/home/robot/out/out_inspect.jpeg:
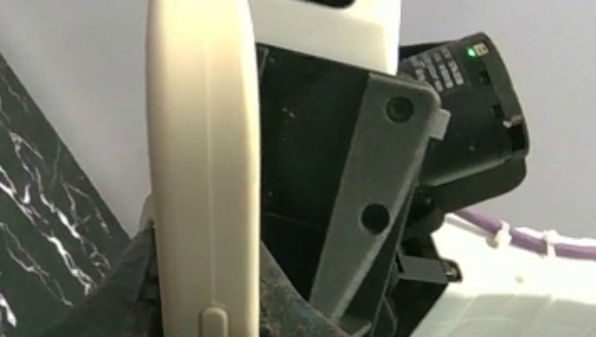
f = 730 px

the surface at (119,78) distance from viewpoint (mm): 709
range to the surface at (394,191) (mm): 210
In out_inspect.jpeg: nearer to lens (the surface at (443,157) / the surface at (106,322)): surface at (106,322)
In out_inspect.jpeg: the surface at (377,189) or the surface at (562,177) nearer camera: surface at (377,189)
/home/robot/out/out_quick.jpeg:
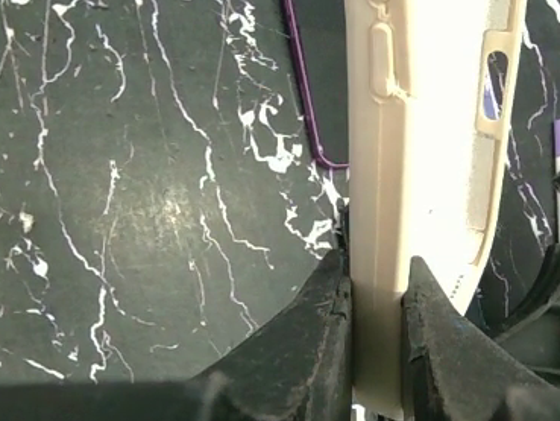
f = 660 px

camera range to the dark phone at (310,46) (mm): 393
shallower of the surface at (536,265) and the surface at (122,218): surface at (122,218)
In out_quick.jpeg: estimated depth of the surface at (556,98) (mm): 494
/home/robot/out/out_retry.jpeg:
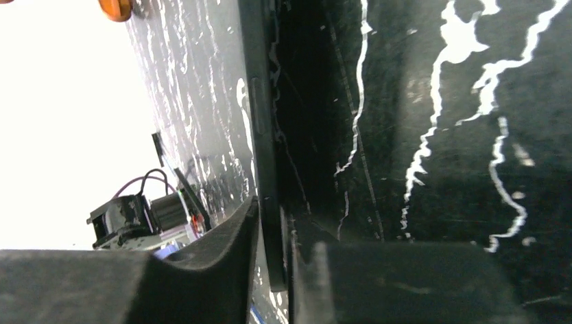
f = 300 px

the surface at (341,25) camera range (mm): 96
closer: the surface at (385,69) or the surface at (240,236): surface at (385,69)
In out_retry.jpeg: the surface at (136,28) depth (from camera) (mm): 475
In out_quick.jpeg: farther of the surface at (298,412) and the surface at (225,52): surface at (225,52)
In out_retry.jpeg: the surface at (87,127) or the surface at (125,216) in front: surface at (125,216)
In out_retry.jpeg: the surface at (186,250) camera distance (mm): 79
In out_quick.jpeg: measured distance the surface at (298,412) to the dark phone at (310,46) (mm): 352
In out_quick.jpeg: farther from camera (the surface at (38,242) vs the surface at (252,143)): surface at (252,143)
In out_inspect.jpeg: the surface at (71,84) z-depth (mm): 708
